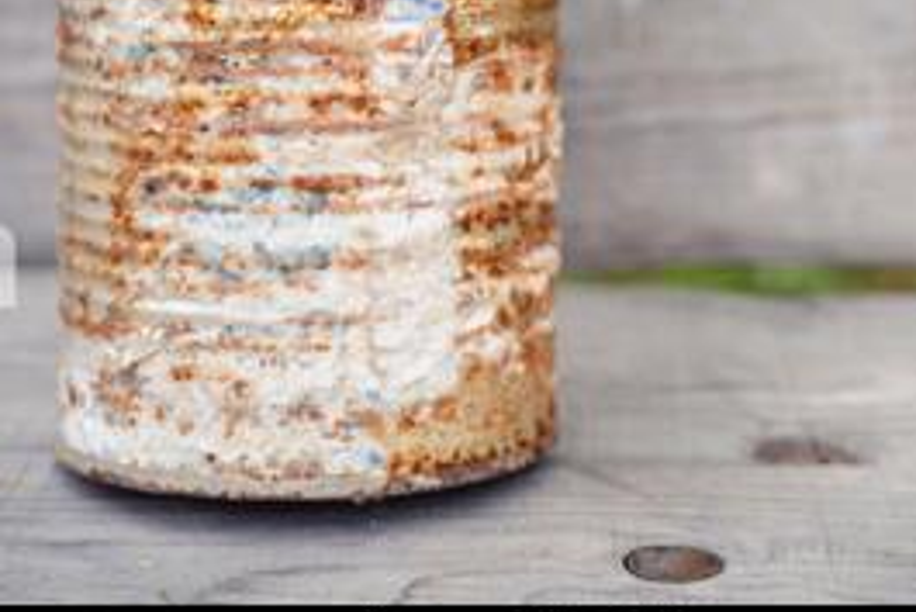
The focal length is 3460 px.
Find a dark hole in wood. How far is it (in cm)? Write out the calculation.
Location: (803, 454)
Edge pixels: (755, 451), (858, 458)
Span in pixels = √((858 − 755)² + (458 − 451)²) = 103 px
Physical span ≈ 2.2 cm
Depth = focal length × physical span / span in pixels = 3460 × 2.2 / 103 = 73.9 cm
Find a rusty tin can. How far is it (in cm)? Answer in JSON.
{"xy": [309, 184], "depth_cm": 66.7}
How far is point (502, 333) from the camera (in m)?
0.69
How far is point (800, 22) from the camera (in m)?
0.91
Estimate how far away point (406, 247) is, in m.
0.67
